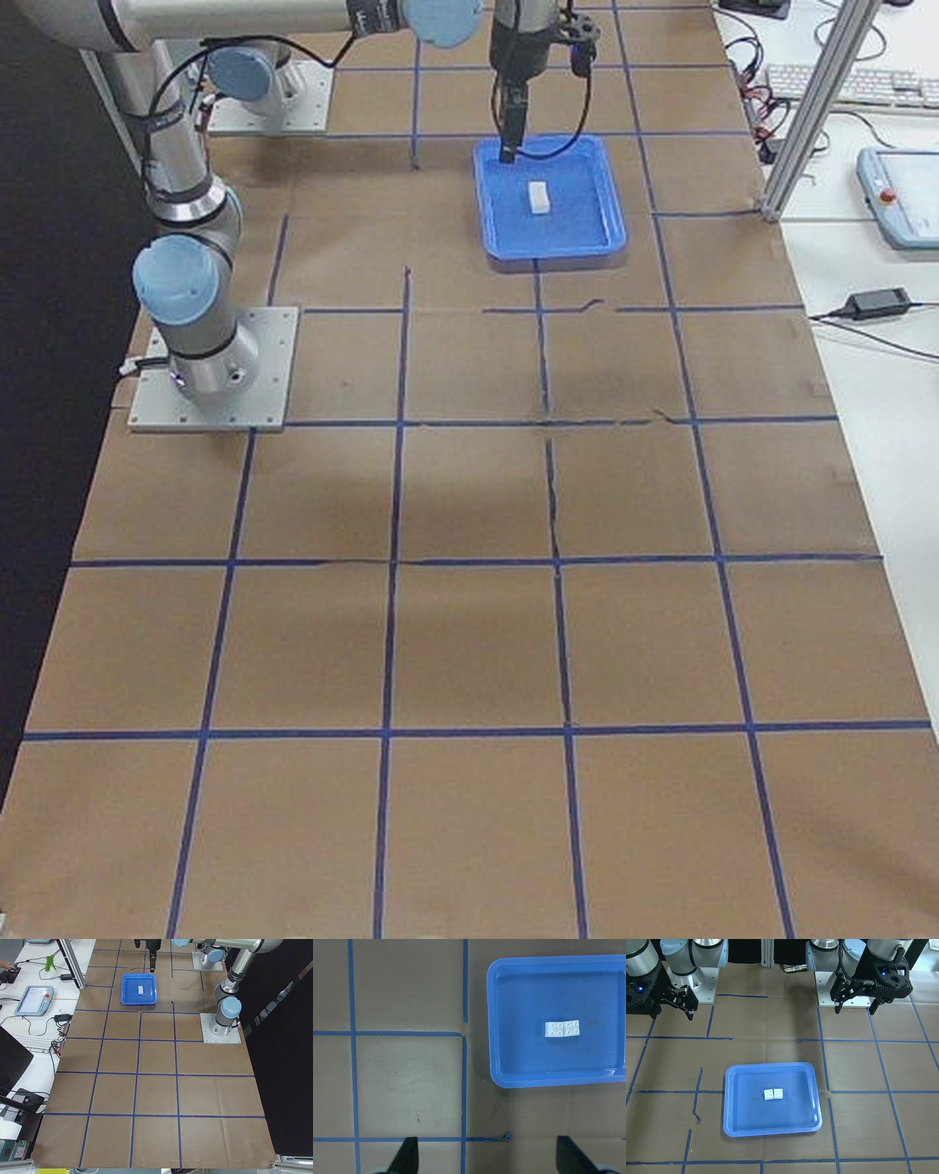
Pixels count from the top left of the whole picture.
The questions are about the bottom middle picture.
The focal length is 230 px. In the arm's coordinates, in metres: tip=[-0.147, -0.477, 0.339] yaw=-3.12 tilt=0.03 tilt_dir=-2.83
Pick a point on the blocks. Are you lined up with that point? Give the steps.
Blocks: pixel (562, 1029)
Where the gripper would land: (471, 1068)
Gap right in the image: about 0.195 m
Gap up in the image: about 0.084 m
Image right, in the arm's axes = (cos(yaw), sin(yaw)) = (cos(-3.12), sin(-3.12)) = (-1.000, -0.022)
Image up, in the arm's axes = (-sin(yaw), cos(yaw)) = (0.022, -1.000)
Move = gap right * image right + gap up * image up = 0.195 * (-1.000, -0.022) + 0.084 * (0.022, -1.000) = (-0.193, -0.088) m
Goal = tip + move = (-0.147, -0.477) + (-0.193, -0.088) = (-0.340, -0.565) m
Length of the move = sqrt((-0.193)^2 + (-0.088)^2) = 0.212 m
Lined up (within 0.02 m)? 0.212 >= 0.02, so no
